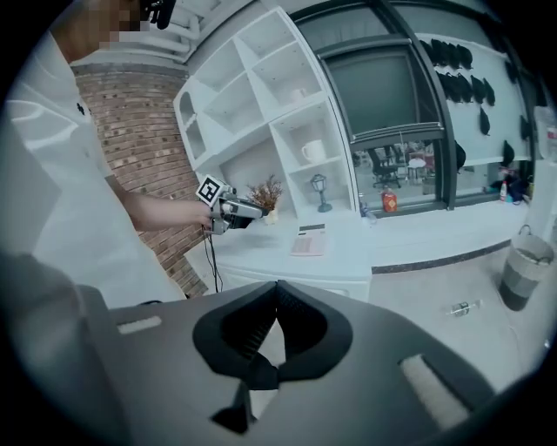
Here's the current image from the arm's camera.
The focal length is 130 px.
Operator: Do you have the calculator in sight? Return a boolean.
Robot: True
